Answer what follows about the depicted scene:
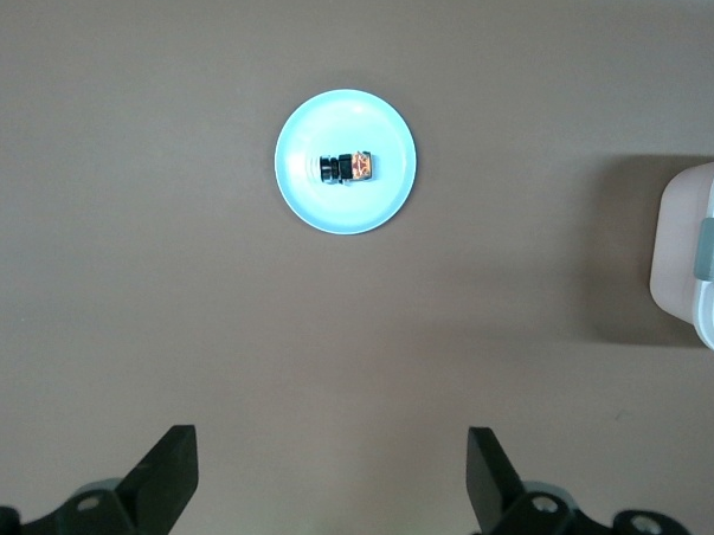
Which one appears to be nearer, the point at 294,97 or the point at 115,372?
the point at 294,97

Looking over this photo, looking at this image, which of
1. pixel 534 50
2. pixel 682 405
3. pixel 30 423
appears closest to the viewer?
pixel 534 50

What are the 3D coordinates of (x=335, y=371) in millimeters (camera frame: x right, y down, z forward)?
(-31, 150, 661)

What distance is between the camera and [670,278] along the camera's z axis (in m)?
0.559

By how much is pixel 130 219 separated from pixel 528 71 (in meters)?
0.574

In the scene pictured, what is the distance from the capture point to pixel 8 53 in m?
0.625

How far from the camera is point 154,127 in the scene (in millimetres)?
628

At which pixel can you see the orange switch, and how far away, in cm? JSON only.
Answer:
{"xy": [347, 167], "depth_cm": 59.6}

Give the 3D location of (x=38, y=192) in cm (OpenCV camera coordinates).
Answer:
(-44.9, -10.6, 64.8)

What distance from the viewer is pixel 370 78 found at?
0.607 m

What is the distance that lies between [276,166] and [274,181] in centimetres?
2.9

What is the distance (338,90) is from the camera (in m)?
0.610

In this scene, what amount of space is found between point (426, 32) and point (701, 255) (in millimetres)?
415

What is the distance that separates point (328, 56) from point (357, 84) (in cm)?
5.2

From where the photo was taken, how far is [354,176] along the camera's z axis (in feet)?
1.949

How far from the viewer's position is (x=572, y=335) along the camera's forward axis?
0.636 meters

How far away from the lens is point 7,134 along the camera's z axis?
0.640m

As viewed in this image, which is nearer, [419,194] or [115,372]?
[419,194]
